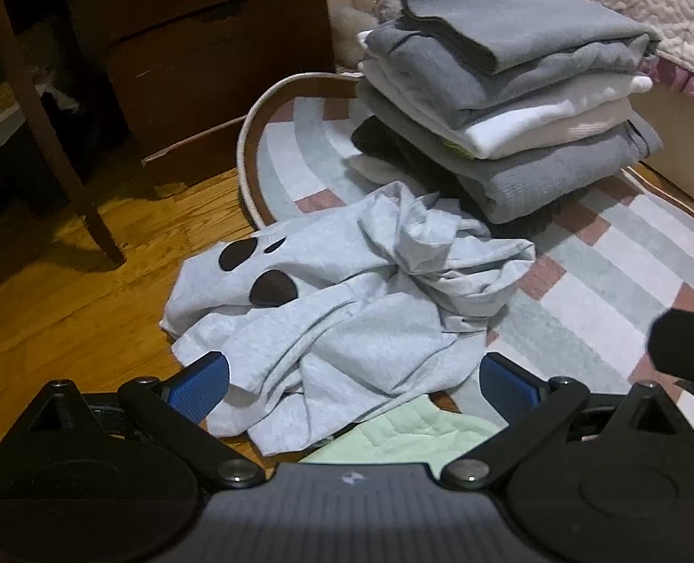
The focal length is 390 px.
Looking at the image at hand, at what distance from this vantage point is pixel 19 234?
1.937 feet

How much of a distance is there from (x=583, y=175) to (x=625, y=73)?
14.4cm

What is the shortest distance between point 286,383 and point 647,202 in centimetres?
59.9

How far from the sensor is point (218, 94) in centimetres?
52.6

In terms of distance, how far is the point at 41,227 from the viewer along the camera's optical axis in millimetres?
595

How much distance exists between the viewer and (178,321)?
1.265ft

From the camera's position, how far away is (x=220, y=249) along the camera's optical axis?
1.373 ft

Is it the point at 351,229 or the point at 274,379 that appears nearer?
the point at 274,379

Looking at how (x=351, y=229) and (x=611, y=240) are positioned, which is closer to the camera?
(x=351, y=229)

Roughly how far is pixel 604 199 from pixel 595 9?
28.6cm

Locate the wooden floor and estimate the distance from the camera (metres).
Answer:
[45,307], 0.469 metres

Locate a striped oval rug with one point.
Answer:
[625, 254]

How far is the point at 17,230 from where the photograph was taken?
0.601 m

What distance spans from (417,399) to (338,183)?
1.127 ft

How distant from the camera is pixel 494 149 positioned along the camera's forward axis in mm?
323

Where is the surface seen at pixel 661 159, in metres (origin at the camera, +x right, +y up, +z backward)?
(0.573, 0.216, -0.522)

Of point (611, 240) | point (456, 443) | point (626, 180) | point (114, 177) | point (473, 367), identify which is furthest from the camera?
point (114, 177)

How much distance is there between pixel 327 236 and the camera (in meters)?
0.377

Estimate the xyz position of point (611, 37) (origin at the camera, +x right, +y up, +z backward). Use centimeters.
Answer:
(28.9, 26.2, -29.2)
